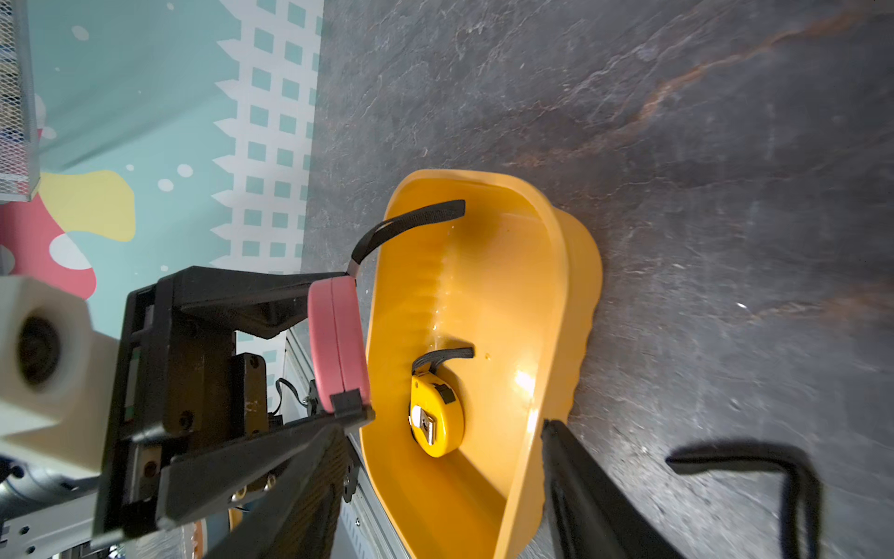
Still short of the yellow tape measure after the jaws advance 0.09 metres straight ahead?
Yes.
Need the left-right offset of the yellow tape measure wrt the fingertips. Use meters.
0.005 metres to the left, approximately.
